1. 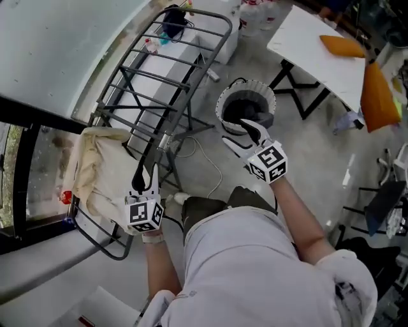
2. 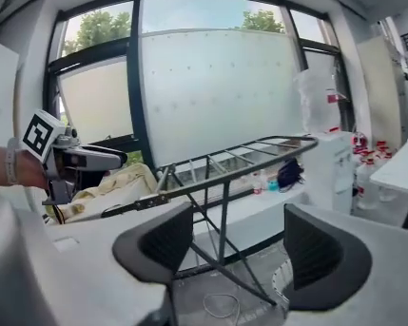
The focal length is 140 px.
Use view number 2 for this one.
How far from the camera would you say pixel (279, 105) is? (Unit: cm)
122 cm.
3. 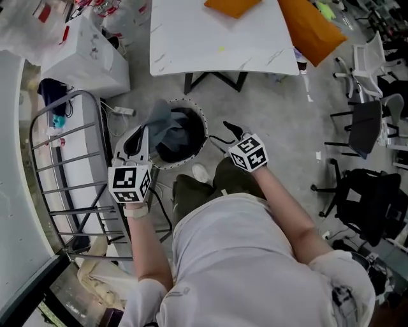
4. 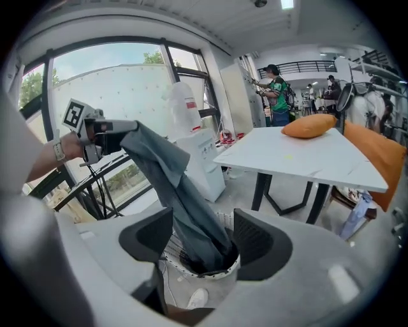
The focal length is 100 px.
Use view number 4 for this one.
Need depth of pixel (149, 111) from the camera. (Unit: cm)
108 cm.
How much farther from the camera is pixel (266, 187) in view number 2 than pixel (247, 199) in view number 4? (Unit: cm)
21 cm.
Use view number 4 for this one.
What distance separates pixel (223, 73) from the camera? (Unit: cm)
153 cm.
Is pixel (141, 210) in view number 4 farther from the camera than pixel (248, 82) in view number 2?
No.
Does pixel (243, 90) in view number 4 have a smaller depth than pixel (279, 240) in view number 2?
No.
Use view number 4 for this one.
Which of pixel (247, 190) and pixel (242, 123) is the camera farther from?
Pixel (242, 123).
